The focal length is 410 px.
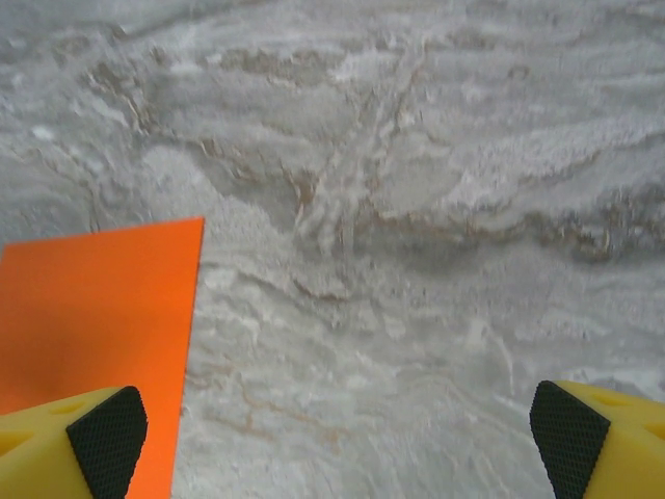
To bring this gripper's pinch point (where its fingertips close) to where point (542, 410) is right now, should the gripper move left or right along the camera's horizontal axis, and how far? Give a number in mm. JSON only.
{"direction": "right", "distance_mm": 46}

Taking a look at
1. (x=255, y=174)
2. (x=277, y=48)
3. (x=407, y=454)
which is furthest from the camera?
(x=277, y=48)

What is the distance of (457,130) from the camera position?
286mm

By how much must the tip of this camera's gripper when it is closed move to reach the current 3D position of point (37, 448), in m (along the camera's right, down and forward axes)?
(-0.049, -0.003, -0.029)

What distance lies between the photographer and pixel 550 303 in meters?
0.226

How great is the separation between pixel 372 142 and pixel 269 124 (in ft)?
0.296

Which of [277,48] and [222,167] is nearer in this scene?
[222,167]

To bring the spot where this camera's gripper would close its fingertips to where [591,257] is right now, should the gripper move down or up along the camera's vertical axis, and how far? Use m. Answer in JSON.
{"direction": "up", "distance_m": 0.031}

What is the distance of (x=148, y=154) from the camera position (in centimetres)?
35.0

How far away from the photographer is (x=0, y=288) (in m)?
0.327

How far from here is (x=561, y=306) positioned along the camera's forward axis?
22.4cm

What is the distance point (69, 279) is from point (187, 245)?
0.103 m

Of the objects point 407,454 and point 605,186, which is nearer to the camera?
point 407,454

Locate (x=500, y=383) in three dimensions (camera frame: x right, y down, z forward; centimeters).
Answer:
(8.9, 7.1, 21.6)

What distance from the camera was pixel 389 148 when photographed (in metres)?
0.294

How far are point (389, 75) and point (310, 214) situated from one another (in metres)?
0.134

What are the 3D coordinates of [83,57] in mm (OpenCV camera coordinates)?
(-271, -208, 435)

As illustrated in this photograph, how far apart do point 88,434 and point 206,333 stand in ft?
0.648

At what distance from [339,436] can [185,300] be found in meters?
0.138

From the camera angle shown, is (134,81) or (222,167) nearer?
(222,167)

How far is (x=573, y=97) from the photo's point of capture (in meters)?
0.276

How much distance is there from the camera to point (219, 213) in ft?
1.003

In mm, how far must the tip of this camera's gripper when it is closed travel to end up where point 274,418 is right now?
160

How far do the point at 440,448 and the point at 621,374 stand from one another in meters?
0.100

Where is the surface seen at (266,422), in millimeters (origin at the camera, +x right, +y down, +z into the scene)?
(-39, 101, 236)

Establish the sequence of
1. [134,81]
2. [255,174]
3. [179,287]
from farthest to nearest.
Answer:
[134,81] → [255,174] → [179,287]

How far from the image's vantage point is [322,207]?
11.28 inches
